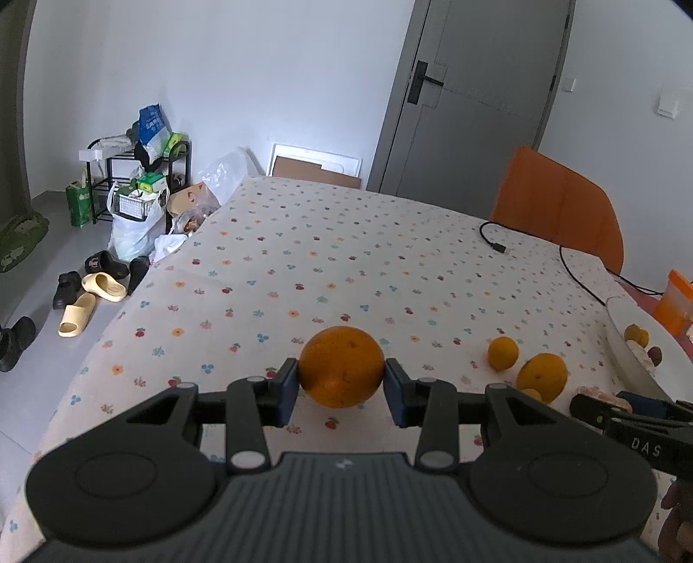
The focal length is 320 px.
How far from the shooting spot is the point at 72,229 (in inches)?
54.91

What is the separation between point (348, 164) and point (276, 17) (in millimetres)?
885

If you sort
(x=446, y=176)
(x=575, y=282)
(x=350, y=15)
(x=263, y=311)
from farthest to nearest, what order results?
1. (x=446, y=176)
2. (x=350, y=15)
3. (x=575, y=282)
4. (x=263, y=311)

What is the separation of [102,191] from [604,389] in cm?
225.3

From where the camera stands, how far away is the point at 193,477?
1.97 inches

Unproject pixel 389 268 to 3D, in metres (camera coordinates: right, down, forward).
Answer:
(0.043, -0.020, 0.305)

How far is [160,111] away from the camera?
132.5 cm

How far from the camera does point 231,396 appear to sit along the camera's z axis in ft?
0.295

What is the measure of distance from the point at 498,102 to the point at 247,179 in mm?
1552

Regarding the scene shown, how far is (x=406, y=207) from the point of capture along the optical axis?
1.509 ft

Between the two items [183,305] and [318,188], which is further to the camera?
[318,188]

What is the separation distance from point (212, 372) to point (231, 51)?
1.700 metres

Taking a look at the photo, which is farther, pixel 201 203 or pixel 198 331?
pixel 201 203

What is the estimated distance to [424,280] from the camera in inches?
11.83

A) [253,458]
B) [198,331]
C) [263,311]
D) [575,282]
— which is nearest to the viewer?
[253,458]

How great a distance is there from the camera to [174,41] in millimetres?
1140

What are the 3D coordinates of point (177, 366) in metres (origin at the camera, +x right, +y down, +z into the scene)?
(-0.096, 0.044, 0.165)

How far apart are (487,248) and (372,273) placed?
213 mm

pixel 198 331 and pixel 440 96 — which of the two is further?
pixel 440 96

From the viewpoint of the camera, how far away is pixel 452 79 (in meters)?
1.300

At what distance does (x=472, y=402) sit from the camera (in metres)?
0.094

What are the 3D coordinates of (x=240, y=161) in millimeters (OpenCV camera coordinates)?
(-488, -602, 1379)

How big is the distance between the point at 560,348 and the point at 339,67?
1559 mm
